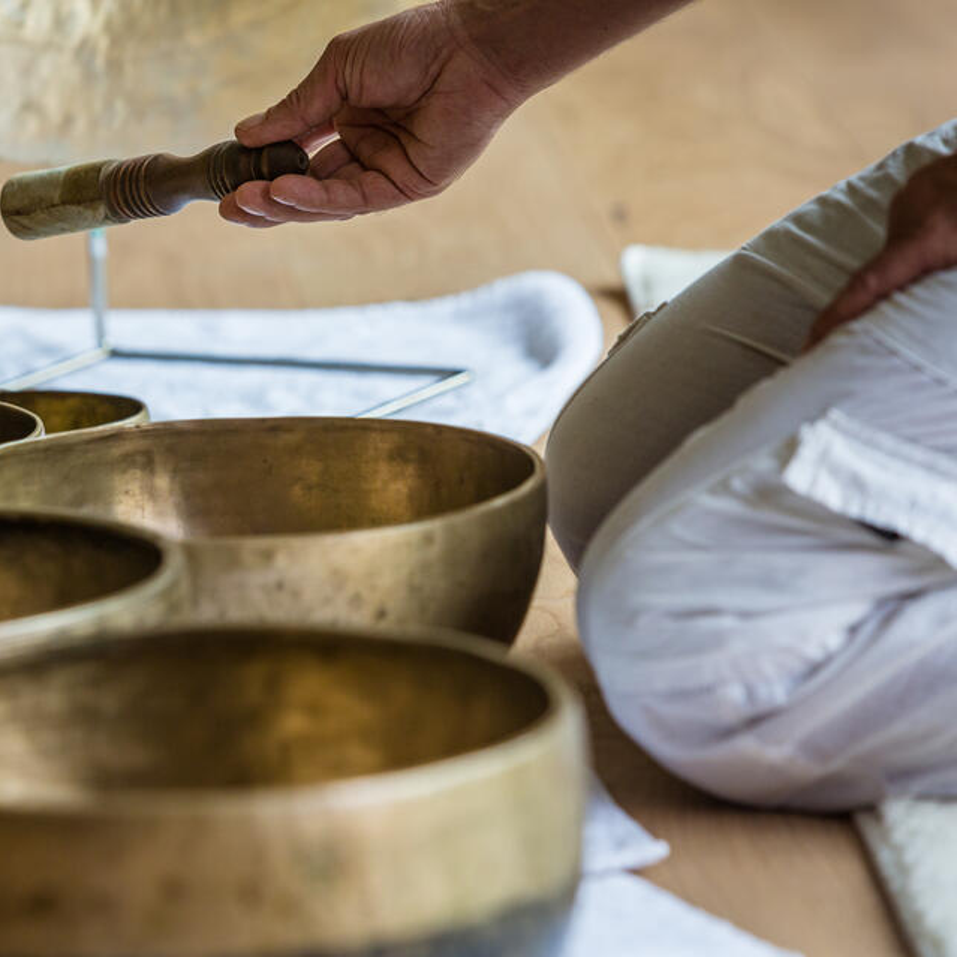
Which would the camera see as farther away: the metal gong stand at pixel (x=111, y=351) or the wooden mallet at pixel (x=137, y=187)?
The metal gong stand.
Say how far the wooden mallet at pixel (x=137, y=187) is from the singing bowl rim at pixel (x=184, y=801). Report lengths in centimeters. No need to be exact. Write numbers in words.
Fifty-four centimetres.
